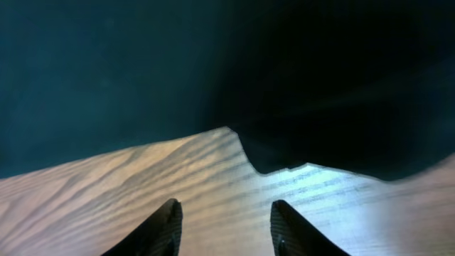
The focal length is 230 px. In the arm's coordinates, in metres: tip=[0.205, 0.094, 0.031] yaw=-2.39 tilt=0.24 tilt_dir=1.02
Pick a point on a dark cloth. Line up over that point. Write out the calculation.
Dark cloth: at (321, 75)
Going straight down, the gripper lands at: (242, 153)
Gap right in the picture: about 0.034 m
Gap up in the picture: about 0.048 m
Picture right, in the arm's axes = (cos(yaw), sin(yaw)) = (cos(-2.39), sin(-2.39)) = (-0.731, -0.683)
Picture up, in the arm's axes = (-sin(yaw), cos(yaw)) = (0.683, -0.731)
Move = gap right * picture right + gap up * picture up = 0.034 * (-0.731, -0.683) + 0.048 * (0.683, -0.731) = (0.008, -0.058) m
Goal = tip + move = (0.205, 0.094) + (0.008, -0.058) = (0.213, 0.036) m
Length of the move = sqrt(0.008^2 + (-0.058)^2) = 0.059 m
Lined up already (within 0.02 m)? 0.059 >= 0.02, so no
